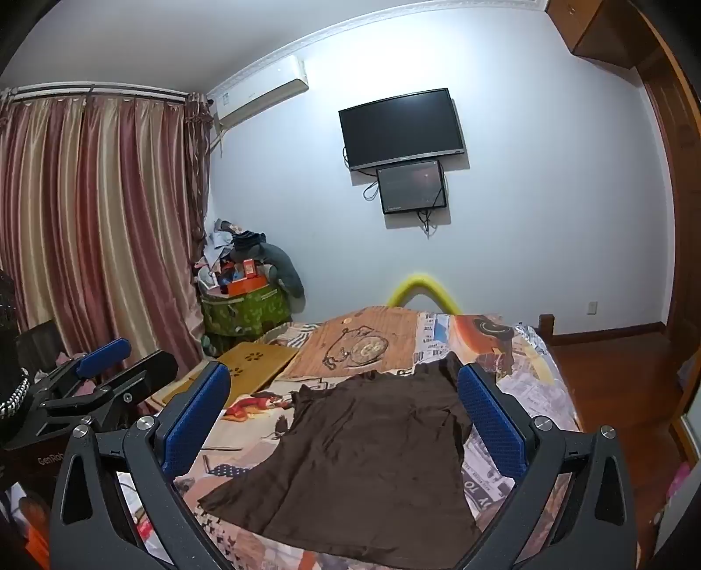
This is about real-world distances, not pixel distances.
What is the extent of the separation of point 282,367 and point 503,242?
4.585 feet

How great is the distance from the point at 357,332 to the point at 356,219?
99.3 cm

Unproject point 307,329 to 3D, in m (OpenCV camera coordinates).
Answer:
(-0.171, 0.188, 1.325)

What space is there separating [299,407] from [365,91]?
6.035ft

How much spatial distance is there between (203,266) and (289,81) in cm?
155.5

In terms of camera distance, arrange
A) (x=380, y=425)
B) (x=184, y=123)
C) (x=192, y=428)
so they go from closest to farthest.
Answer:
(x=192, y=428), (x=380, y=425), (x=184, y=123)

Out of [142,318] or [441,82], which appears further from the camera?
[142,318]

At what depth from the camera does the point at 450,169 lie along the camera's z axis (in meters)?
1.413

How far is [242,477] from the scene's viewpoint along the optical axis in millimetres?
332

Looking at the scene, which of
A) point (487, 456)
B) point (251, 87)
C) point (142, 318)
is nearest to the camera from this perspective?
point (487, 456)

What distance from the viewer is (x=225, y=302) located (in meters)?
1.763

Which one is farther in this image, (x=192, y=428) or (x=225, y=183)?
(x=225, y=183)

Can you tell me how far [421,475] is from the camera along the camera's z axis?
31.0cm

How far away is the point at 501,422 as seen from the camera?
0.255ft

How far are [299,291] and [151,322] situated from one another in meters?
1.110

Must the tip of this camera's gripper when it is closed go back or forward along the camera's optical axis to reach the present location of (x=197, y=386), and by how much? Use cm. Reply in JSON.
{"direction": "back", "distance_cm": 3.7}

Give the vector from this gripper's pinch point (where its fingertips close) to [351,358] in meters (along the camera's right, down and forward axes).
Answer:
(0.027, 0.178, 0.724)

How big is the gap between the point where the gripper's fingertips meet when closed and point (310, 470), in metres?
0.319

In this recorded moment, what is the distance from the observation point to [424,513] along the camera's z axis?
23.8 cm

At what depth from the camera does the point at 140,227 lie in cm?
147.0

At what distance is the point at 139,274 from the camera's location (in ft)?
4.735

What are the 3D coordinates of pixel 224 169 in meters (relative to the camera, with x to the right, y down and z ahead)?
(-1.039, -1.077, 2.052)

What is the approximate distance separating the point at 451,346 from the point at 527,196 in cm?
116.8

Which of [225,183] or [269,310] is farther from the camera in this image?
[225,183]

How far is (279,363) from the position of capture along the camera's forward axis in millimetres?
976

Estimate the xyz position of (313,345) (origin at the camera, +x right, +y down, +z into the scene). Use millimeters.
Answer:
(-105, 199, 985)

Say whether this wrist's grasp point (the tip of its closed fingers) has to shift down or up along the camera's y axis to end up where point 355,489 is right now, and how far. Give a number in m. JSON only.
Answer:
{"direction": "down", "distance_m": 0.231}
